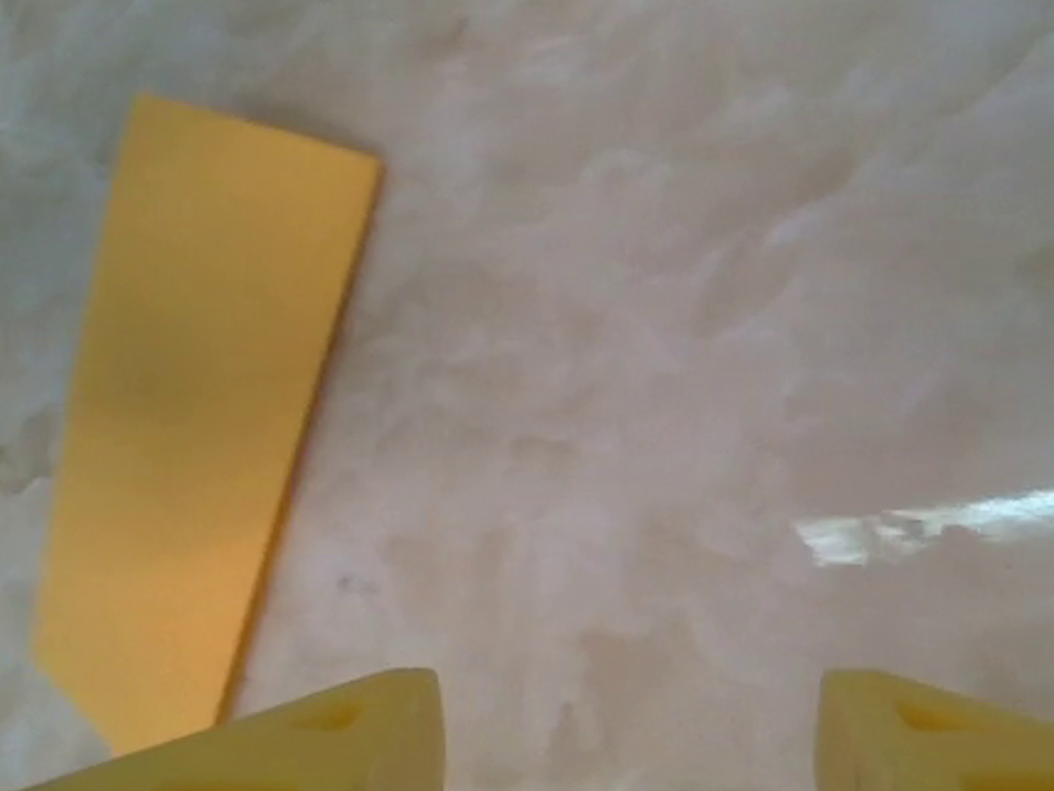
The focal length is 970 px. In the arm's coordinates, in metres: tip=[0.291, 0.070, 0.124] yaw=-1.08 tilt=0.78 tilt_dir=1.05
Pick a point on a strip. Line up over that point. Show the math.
Strip: pixel (210, 427)
Spot straight below the gripper: (891, 617)
Gap right in the image ≈ -0.195 m
Gap up in the image ≈ 0.046 m
Image right, in the arm's axes = (cos(yaw), sin(yaw)) = (cos(-1.08), sin(-1.08)) = (0.471, -0.882)
Image up, in the arm's axes = (-sin(yaw), cos(yaw)) = (0.882, 0.471)
Move = gap right · image right + gap up · image up = -0.195 · (0.471, -0.882) + 0.046 · (0.882, 0.471) = (-0.051, 0.194) m
New position = tip + move = (0.291, 0.070) + (-0.051, 0.194) = (0.240, 0.264) m
Distance to move = √((-0.051)² + 0.194²) = 0.201 m
Lined up already (within 0.02 m)? 0.201 ≥ 0.02, so no
